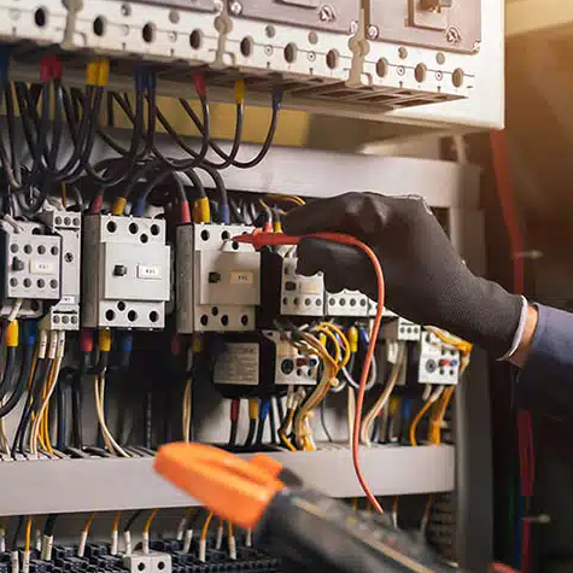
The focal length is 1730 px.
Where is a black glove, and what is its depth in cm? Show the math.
Location: (405, 265)
Edge pixels: (299, 208), (514, 328)
Size in the image = sqrt((514 - 299)^2 + (328 - 208)^2) = 246 px
Real size: about 18.0 cm
Distance = focal length * real size / size in the image = 1730 * 18.0 / 246 = 126.6 cm
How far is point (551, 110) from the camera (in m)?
1.558
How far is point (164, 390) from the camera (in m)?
1.409
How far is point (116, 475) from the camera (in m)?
1.281
